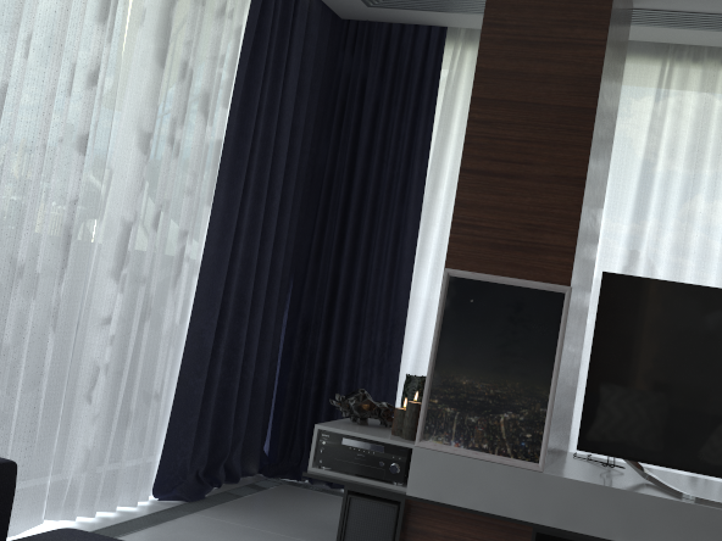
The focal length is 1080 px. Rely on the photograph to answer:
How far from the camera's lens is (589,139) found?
13.5ft

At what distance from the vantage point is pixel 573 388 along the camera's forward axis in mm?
4719

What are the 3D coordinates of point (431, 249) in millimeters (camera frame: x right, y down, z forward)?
(381, -118, 5865)

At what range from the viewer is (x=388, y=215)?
19.2 feet

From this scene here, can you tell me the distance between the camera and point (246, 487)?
17.9 feet

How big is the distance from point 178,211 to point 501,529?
73.4 inches

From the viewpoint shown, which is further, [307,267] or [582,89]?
[307,267]

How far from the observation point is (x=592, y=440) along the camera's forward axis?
165 inches

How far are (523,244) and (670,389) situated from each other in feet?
2.55

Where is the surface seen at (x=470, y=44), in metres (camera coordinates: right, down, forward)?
(0.60, -1.24, 5.88)

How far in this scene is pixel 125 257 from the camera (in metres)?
4.14

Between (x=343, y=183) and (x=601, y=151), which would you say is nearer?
(x=601, y=151)

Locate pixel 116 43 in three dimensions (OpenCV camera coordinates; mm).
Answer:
(-904, -841, 3944)

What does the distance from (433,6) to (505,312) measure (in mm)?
1956

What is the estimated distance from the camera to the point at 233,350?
5.29 m

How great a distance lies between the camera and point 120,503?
455cm

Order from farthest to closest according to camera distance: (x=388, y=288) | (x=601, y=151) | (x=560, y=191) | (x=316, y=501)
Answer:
(x=388, y=288), (x=316, y=501), (x=601, y=151), (x=560, y=191)

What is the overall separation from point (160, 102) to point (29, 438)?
144 centimetres

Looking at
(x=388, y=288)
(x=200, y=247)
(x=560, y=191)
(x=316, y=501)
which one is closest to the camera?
(x=560, y=191)

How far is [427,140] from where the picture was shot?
19.0 ft

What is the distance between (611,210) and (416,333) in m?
1.22

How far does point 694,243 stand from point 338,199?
188cm

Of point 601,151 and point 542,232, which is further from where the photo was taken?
point 601,151
